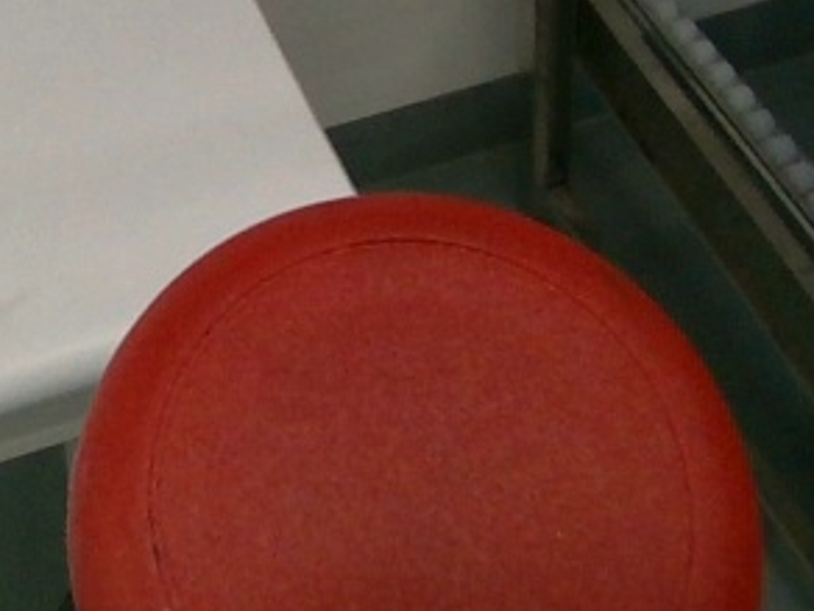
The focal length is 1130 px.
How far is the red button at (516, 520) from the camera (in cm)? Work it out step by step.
True span ≈ 4.0 cm
Endpoints: (68, 520), (759, 520)
Span in pixels = 759 − 68 = 691 px
Distance from the camera = focal length × true span ÷ span in pixels = 1130 × 4.0 ÷ 691 = 6.5 cm
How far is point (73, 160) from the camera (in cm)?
48.7
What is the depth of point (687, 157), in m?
1.06
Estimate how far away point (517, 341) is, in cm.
6.5
